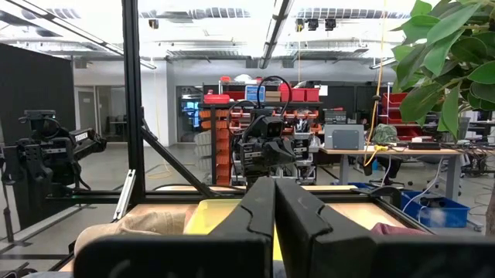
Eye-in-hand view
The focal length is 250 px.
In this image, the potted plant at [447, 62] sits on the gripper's right.
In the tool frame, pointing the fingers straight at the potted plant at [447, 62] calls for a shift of 0.19 metres to the right and 0.04 metres up.
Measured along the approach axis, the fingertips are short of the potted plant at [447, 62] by 0.16 metres.
